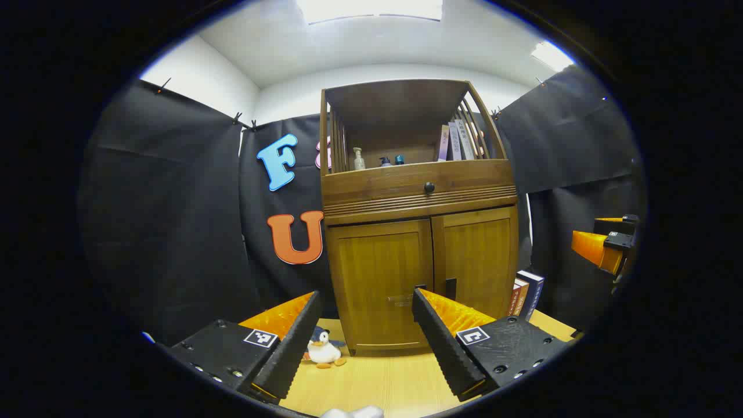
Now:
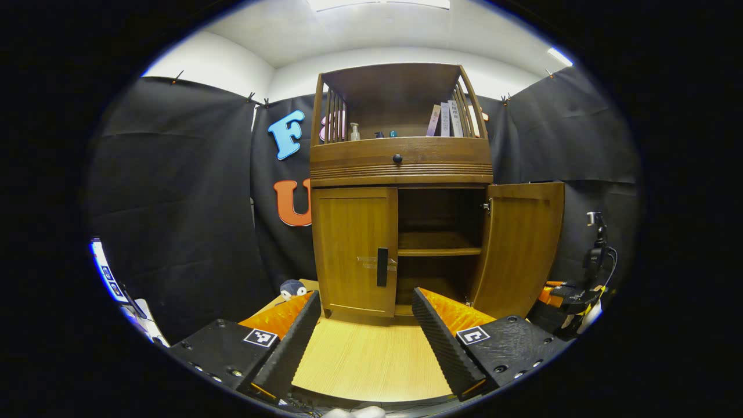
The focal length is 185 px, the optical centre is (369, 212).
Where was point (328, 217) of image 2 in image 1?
[350, 259]
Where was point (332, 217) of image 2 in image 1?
[355, 258]
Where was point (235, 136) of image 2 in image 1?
[222, 162]
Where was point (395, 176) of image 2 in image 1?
[426, 207]
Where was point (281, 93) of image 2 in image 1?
[268, 115]
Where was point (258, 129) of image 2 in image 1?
[246, 156]
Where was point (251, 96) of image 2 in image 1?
[237, 117]
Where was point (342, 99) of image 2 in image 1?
[342, 121]
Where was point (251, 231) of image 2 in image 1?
[246, 270]
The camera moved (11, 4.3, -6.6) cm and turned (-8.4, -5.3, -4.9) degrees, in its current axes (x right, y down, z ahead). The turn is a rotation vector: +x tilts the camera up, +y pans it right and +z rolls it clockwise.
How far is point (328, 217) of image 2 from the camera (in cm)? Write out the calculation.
In image 1: (350, 259)
Lens distortion: too large to triangulate
Depth ≈ 54.1 cm
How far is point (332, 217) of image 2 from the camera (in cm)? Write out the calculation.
In image 1: (355, 258)
Lens distortion: too large to triangulate
Depth ≈ 53.7 cm
